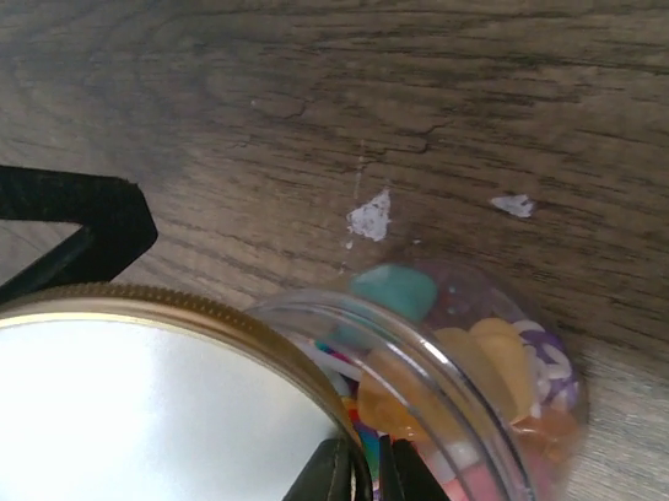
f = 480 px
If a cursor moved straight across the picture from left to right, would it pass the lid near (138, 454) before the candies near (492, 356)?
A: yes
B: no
A

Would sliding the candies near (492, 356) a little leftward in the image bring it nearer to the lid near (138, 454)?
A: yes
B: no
A

